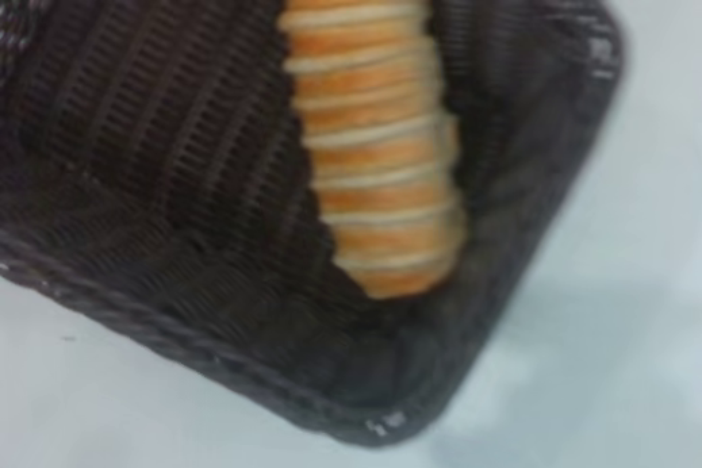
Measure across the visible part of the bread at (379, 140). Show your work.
Real size ≈ 6.3 cm
Edges: (311, 156), (455, 123)
Size in pixels = sqrt((455 - 311)^2 + (156 - 123)^2) = 148 px
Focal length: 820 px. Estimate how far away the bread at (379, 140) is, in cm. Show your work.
Depth = focal length * real size / size in pixels = 820 * 6.3 / 148 = 34.9 cm
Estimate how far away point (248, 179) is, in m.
0.410
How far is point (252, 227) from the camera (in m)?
0.409
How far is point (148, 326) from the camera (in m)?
0.318
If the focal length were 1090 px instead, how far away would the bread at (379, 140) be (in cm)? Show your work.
Depth = focal length * real size / size in pixels = 1090 * 6.3 / 148 = 46.4 cm
